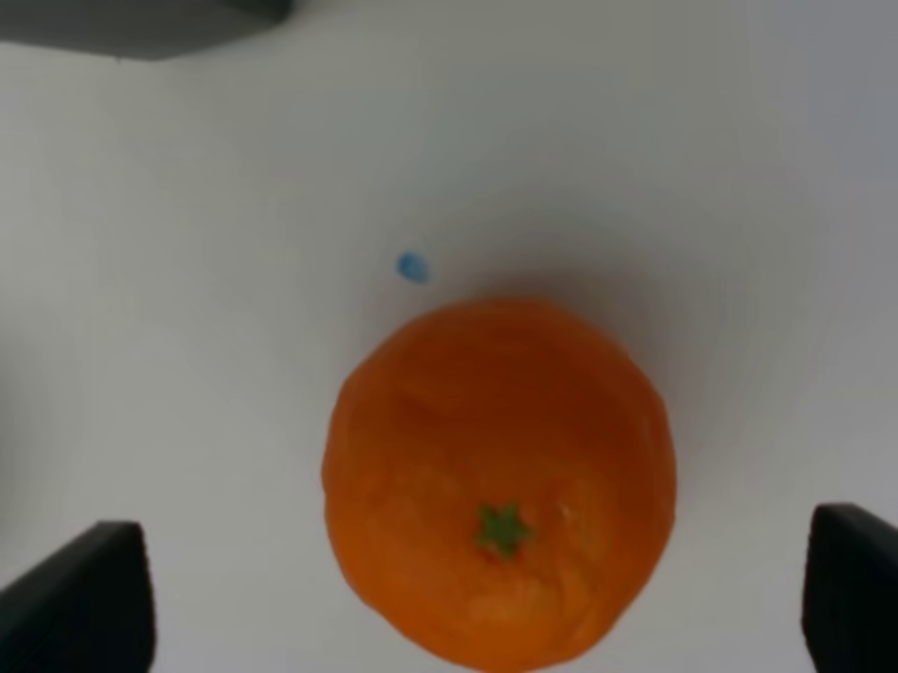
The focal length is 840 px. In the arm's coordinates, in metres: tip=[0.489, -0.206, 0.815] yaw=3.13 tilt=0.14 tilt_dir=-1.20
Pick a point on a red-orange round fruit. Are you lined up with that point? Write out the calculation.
Red-orange round fruit: pixel (500, 468)
Spot straight below the gripper: (484, 461)
Gap right in the picture ~ 0.002 m
Gap up in the picture ~ -0.002 m
Picture right, in the arm's axes = (cos(yaw), sin(yaw)) = (cos(3.13), sin(3.13)) = (-1.000, 0.012)
Picture up, in the arm's axes = (-sin(yaw), cos(yaw)) = (-0.012, -1.000)
Move = gap right * picture right + gap up * picture up = 0.002 * (-1.000, 0.012) + (-0.002) * (-0.012, -1.000) = (-0.002, 0.002) m
Goal = tip + move = (0.489, -0.206) + (-0.002, 0.002) = (0.487, -0.204) m
Distance to move = sqrt((-0.002)**2 + 0.002**2) = 0.003 m
Lined up (within 0.02 m)? 0.003 < 0.02, so yes
